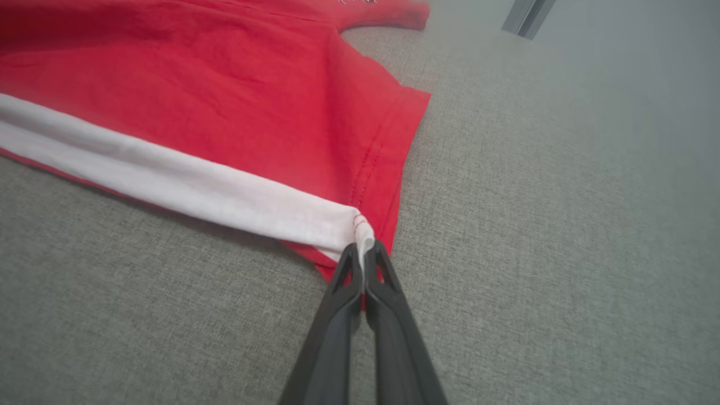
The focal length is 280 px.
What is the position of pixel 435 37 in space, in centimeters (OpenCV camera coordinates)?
(6.6, -16.6, 24.3)

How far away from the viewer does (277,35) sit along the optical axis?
174mm

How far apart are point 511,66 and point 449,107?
0.367 feet

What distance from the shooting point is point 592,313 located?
0.12 metres

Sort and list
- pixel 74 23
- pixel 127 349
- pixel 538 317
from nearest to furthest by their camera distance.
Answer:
pixel 127 349
pixel 538 317
pixel 74 23

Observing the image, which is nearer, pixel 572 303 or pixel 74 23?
pixel 572 303

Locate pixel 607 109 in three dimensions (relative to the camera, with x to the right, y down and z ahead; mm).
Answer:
(214, -101, 234)

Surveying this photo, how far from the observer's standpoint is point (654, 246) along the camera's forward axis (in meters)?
0.15

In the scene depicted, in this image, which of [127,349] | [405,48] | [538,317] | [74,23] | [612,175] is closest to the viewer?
[127,349]

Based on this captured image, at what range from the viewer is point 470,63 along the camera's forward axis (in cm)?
22.5

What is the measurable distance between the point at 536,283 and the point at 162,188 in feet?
0.57

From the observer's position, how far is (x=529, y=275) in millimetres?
129

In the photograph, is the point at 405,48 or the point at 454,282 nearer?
the point at 454,282

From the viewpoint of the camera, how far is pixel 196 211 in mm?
120

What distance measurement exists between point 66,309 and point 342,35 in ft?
0.75

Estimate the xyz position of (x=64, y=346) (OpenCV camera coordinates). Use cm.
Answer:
(-10.9, 4.4, 9.7)

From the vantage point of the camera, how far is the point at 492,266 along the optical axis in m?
0.13

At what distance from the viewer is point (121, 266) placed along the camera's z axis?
0.11 meters

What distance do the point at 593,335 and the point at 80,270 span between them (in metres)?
0.22

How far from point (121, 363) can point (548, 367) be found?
0.16 meters

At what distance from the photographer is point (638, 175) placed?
0.613 ft

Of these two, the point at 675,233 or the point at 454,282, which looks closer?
the point at 454,282

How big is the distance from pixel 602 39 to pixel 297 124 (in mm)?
693
